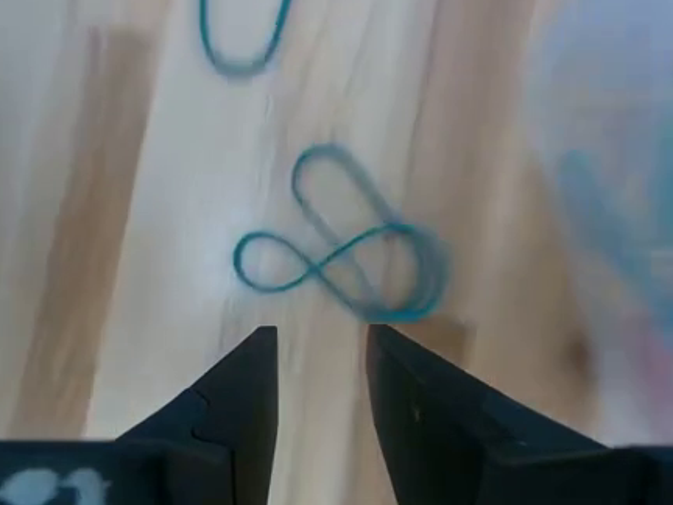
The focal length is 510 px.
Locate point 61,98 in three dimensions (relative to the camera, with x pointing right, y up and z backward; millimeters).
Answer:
(-107, 60, -185)

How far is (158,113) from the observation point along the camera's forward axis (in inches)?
7.29

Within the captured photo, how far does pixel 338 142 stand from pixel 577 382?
0.117 metres

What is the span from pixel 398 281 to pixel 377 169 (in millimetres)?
41

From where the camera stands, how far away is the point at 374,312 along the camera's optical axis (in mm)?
181

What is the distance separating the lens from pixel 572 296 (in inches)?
7.18

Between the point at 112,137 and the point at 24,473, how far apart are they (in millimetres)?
175

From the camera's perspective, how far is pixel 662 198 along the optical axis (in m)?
0.184

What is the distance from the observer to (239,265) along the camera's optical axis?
0.596 ft

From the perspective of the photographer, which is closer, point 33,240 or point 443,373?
point 443,373

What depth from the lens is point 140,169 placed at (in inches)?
7.23

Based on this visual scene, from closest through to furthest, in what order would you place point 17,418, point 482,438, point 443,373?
point 482,438, point 443,373, point 17,418

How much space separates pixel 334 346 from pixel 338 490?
0.165ft

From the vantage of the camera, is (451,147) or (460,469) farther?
(451,147)

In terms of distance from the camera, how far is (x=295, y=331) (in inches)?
7.11

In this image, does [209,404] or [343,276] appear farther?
[343,276]

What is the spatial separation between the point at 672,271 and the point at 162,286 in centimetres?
17.7

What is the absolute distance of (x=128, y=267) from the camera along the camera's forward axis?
0.181m

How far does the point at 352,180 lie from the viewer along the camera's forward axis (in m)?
0.184

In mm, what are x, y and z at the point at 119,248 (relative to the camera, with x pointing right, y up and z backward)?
(-82, 1, -182)

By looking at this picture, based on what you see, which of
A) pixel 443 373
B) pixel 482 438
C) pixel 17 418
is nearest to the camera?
pixel 482 438

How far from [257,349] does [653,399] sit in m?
0.153

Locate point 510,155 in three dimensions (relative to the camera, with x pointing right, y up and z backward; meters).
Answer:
(0.060, 0.034, -0.186)
